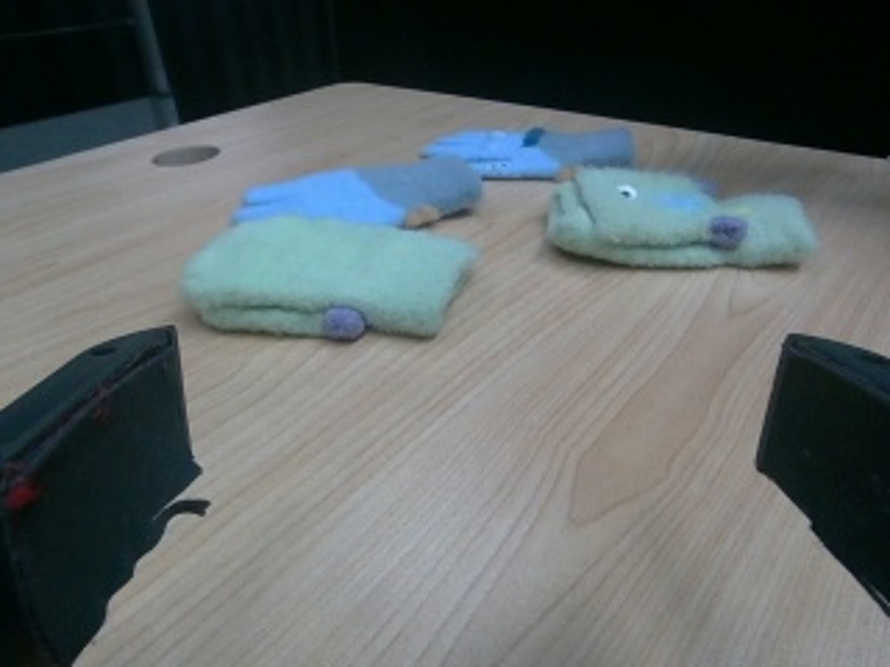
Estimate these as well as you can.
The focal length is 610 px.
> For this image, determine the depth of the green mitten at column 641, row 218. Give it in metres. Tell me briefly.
Looks like 0.269 m.
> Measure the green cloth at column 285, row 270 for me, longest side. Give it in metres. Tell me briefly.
Roughly 0.109 m at its longest.
